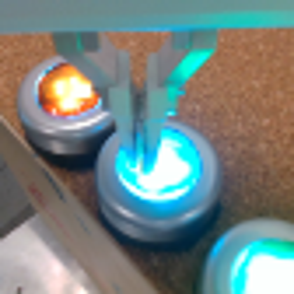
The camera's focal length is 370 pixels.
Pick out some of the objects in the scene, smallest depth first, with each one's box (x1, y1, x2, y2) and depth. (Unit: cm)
- round silver push light: [200, 217, 294, 294], 16.6 cm
- round silver push light: [94, 122, 220, 242], 18.1 cm
- round silver push light: [18, 56, 112, 154], 21.5 cm
- gray metal tray: [0, 217, 98, 294], 66.4 cm

